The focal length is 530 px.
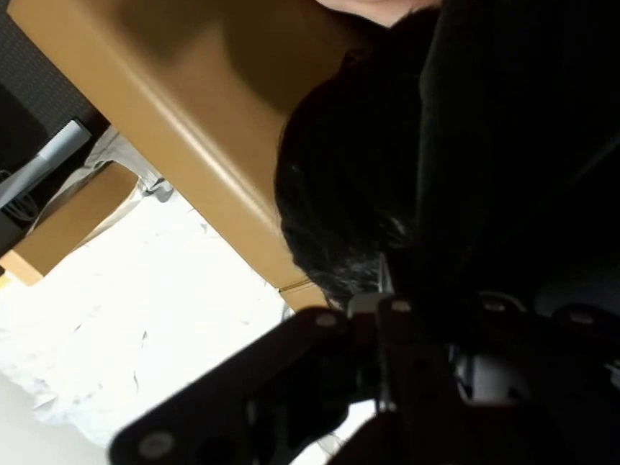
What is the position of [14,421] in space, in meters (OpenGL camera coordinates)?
(-1.163, -0.745, -2.110)

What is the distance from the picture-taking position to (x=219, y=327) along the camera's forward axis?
1.329 m

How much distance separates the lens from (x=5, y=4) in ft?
5.871

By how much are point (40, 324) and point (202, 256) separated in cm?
81.3

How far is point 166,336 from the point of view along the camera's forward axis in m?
1.438

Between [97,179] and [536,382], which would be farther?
[97,179]

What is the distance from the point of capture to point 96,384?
1831 millimetres

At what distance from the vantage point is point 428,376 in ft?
0.309

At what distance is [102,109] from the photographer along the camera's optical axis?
2.601 feet

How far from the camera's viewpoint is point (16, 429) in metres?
2.110

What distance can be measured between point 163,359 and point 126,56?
1.033 m

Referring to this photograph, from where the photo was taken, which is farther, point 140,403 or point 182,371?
point 140,403

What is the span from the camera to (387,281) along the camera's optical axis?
151mm

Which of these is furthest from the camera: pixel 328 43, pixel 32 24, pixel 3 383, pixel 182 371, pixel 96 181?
pixel 3 383

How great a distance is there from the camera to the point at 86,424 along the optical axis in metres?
2.135

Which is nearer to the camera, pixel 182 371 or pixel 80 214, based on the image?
pixel 80 214

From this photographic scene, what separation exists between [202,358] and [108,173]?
0.667 meters

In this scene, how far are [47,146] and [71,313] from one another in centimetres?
87.2

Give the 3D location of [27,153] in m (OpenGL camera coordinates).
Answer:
(-1.178, 0.329, -2.243)

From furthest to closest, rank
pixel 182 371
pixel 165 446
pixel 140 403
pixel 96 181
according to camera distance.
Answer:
1. pixel 140 403
2. pixel 182 371
3. pixel 96 181
4. pixel 165 446

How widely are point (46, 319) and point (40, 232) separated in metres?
0.907

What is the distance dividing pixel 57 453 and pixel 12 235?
96.1cm

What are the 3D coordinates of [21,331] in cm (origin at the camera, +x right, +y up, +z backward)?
(-93.8, -32.4, -175.0)
